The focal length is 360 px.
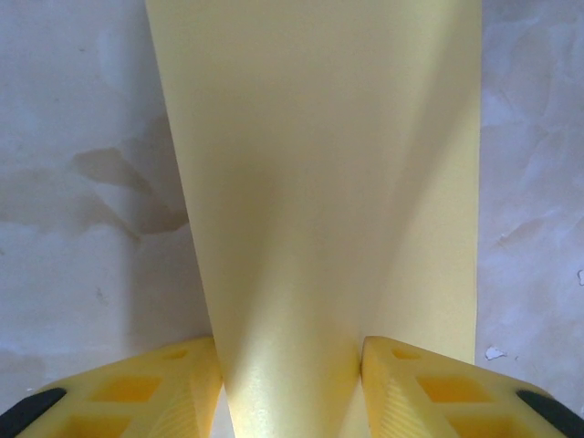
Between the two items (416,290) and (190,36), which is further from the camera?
(416,290)

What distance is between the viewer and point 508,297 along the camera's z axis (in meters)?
0.129

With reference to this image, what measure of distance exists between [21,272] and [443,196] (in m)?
0.108

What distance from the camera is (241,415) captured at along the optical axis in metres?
0.096

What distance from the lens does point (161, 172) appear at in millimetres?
78

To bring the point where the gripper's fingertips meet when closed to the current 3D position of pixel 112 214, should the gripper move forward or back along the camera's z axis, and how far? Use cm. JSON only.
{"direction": "back", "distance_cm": 1.7}

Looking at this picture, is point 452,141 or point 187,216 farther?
point 452,141

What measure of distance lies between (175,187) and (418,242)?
0.230ft

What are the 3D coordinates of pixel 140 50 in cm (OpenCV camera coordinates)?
(-2.9, -3.4, 7.2)

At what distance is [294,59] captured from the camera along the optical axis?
0.080m

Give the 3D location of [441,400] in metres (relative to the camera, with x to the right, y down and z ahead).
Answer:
(0.032, 0.036, 0.072)

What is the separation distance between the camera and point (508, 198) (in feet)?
0.386

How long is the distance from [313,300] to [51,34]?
3.14 inches

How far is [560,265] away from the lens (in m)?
0.136

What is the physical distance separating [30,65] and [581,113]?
0.158m

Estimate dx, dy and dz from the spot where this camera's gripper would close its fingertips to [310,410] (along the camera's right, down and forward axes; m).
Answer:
(0.006, 0.017, 0.003)

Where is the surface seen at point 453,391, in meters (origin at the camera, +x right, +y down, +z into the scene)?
(0.034, 0.034, 0.072)

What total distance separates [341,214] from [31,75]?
0.237 ft

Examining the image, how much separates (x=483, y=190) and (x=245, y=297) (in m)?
0.081

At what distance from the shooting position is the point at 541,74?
0.111 m

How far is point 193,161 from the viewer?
78 millimetres

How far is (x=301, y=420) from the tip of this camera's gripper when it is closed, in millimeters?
20

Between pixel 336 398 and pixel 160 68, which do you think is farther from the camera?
pixel 336 398

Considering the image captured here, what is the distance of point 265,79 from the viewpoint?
3.12 inches

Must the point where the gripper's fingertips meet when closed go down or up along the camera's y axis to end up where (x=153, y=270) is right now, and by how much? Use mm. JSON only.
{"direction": "up", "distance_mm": 23}
